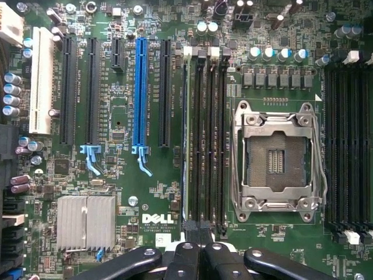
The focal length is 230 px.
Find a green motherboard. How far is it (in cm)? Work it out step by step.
Location: (153, 219)
Edge pixels: (31, 139), (325, 139)
Span in pixels = 325 - 31 = 294 px
Physical span ≈ 25.7 cm
Distance from the camera = focal length * physical span / span in pixels = 230 * 25.7 / 294 = 20.1 cm
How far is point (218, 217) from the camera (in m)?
0.195
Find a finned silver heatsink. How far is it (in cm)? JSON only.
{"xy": [86, 223], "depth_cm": 18.8}
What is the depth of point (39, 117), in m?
0.184
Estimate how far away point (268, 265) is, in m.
0.082
